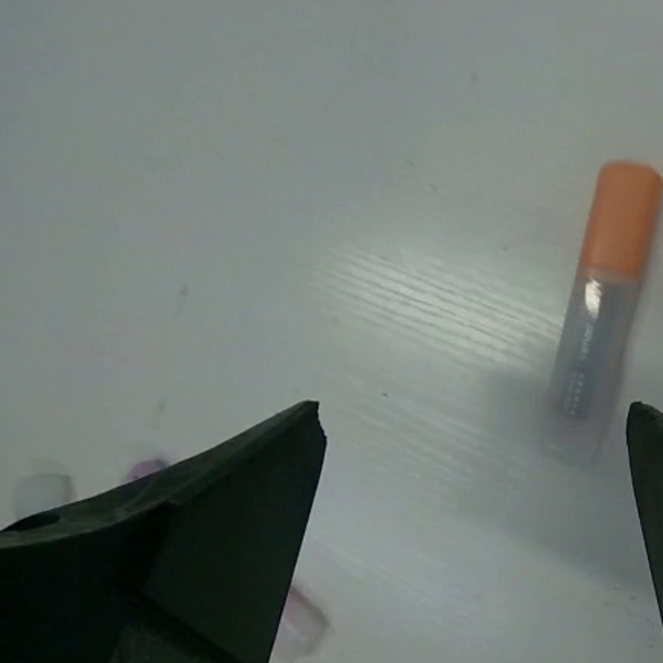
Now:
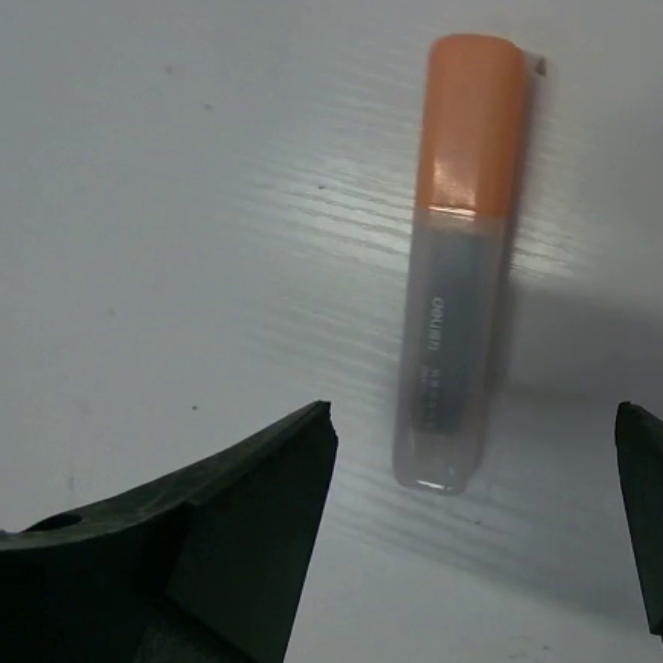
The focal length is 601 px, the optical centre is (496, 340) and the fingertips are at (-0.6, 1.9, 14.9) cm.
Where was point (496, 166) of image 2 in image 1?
[635, 242]
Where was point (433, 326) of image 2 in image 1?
[584, 344]
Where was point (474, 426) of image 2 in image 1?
[599, 420]
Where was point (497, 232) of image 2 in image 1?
[632, 286]
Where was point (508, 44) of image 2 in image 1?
[650, 169]
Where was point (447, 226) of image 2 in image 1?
[599, 278]
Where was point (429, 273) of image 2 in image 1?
[585, 307]
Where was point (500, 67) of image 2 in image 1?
[643, 181]
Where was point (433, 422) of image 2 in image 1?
[575, 411]
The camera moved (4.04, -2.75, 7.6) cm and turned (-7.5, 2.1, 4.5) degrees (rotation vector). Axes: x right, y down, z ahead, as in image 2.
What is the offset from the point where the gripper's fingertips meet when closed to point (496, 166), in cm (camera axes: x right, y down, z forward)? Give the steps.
In image 1: (635, 242)
Lens distortion: small
With the camera's turn undone = (635, 242) rotated by (7.5, -2.1, -4.5) degrees = (605, 150)
Parallax in x = 605 - 496 = 109 px
Pixels from centre = 605 - 496 = 109 px
Depth = (focal length * move right - pixels from centre * move ahead) / parallax = (601 * 4.04 - 109 * 7.6) / 109 = (2428.04 - 828.4) / 109 = 1599.64 / 109 = 14.7 cm
Right of the camera = (x - centre x) * depth / focal length = (496 - 496) * 14.7 / 601 = 0.0 cm
Down from the camera = (y - centre y) * depth / focal length = (166 - 340) * 14.7 / 601 = -4.3 cm
Offset = (right, down, depth) - fingertips = (0.0, -4.3, 14.7) - (-0.6, 1.9, 14.9) = (0.6, -6.2, -0.2) cm
Between the fingers? no
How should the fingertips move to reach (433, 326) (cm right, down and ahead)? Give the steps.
In image 1: (584, 344)
Lens distortion: small
With the camera's turn undone = (584, 344) rotated by (7.5, -2.1, -4.5) degrees = (559, 259)
Parallax in x = 559 - 433 = 126 px
Pixels from centre = 559 - 496 = 63 px
Depth = (focal length * move right - pixels from centre * move ahead) / parallax = (601 * 4.04 - 63 * 7.6) / 126 = (2428.04 - 478.8) / 126 = 1949.24 / 126 = 15.5 cm
Right of the camera = (x - centre x) * depth / focal length = (433 - 496) * 15.5 / 601 = -1.6 cm
Down from the camera = (y - centre y) * depth / focal length = (326 - 340) * 15.5 / 601 = -0.4 cm
Offset = (right, down, depth) - fingertips = (-1.6, -0.4, 15.5) - (-0.6, 1.9, 14.9) = (-1.0, -2.3, 0.6) cm
Between the fingers? no
